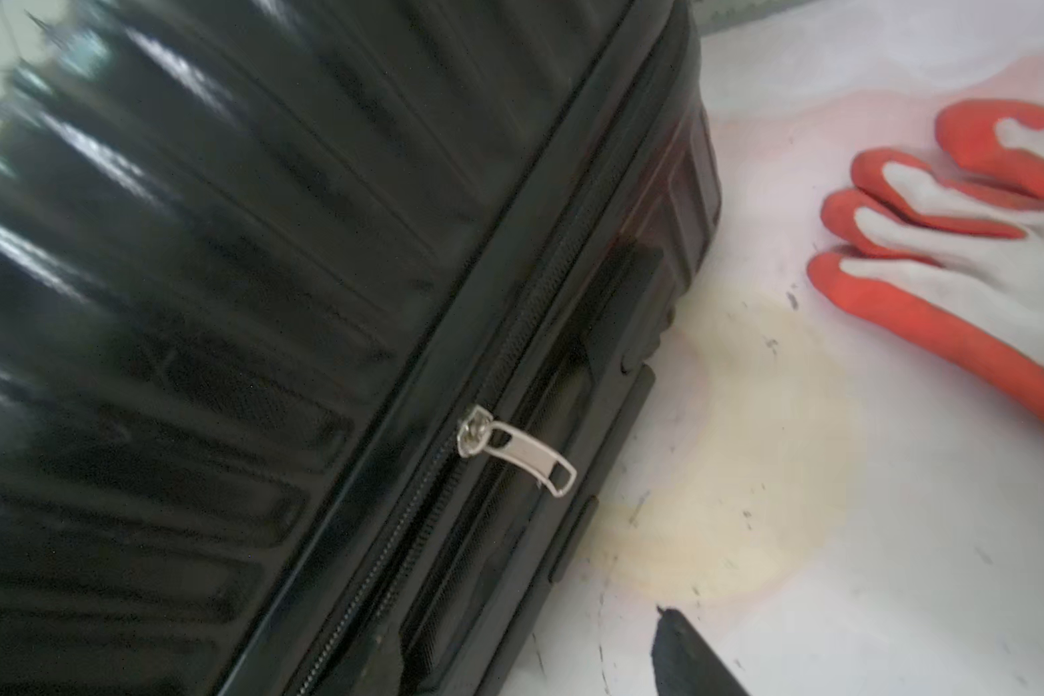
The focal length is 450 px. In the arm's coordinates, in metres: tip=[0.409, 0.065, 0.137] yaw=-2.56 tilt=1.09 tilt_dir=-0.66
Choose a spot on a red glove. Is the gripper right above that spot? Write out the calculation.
Red glove: at (1021, 282)
Where the gripper would land: (677, 657)
Offset right in the picture ≈ 0.140 m
Offset up in the picture ≈ 0.102 m
Picture right, in the arm's axes = (cos(yaw), sin(yaw)) = (cos(-2.56), sin(-2.56)) = (-0.836, -0.549)
Picture up, in the arm's axes = (-sin(yaw), cos(yaw)) = (0.549, -0.836)
Move = offset right * picture right + offset up * picture up = 0.140 * (-0.836, -0.549) + 0.102 * (0.549, -0.836) = (-0.061, -0.162) m
New position = tip + move = (0.409, 0.065) + (-0.061, -0.162) = (0.348, -0.097) m
Length of the move = sqrt((-0.061)^2 + (-0.162)^2) = 0.173 m
Lined up (within 0.02 m)? 0.173 >= 0.02, so no
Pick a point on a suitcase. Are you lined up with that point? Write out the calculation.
Suitcase: at (292, 282)
Where the gripper would land: (677, 657)
Offset right in the picture ≈ -0.011 m
Offset up in the picture ≈ 0.050 m
Picture right, in the arm's axes = (cos(yaw), sin(yaw)) = (cos(-2.56), sin(-2.56)) = (-0.836, -0.549)
Picture up, in the arm's axes = (-sin(yaw), cos(yaw)) = (0.549, -0.836)
Move = offset right * picture right + offset up * picture up = -0.011 * (-0.836, -0.549) + 0.050 * (0.549, -0.836) = (0.037, -0.036) m
New position = tip + move = (0.409, 0.065) + (0.037, -0.036) = (0.446, 0.029) m
Length of the move = sqrt(0.037^2 + (-0.036)^2) = 0.052 m
Lined up (within 0.02 m)? 0.052 >= 0.02, so no
